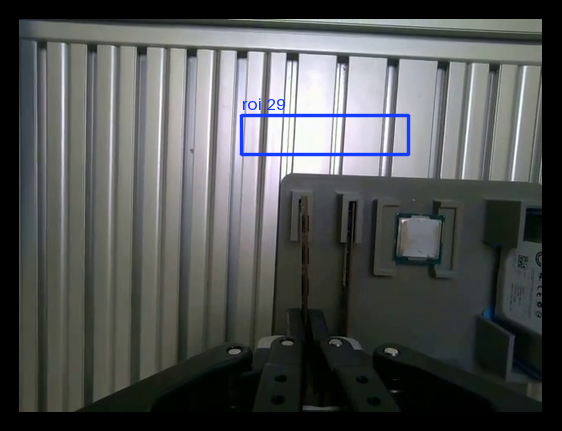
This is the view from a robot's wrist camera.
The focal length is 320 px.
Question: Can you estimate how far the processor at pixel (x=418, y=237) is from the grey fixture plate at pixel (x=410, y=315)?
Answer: 6.4cm

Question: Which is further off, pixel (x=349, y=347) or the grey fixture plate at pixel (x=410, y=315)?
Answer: the grey fixture plate at pixel (x=410, y=315)

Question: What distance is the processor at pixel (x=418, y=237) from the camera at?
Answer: 24.1cm

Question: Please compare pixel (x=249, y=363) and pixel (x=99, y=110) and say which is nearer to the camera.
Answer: pixel (x=249, y=363)

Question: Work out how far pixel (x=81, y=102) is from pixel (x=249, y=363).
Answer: 26.0cm

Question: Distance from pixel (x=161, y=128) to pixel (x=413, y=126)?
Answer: 20.1cm

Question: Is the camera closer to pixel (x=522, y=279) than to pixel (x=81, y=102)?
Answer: yes

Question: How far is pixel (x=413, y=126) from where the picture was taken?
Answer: 25.5cm

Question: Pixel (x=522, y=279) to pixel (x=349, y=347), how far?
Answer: 18.2cm

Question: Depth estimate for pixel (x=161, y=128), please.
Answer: 26.0cm

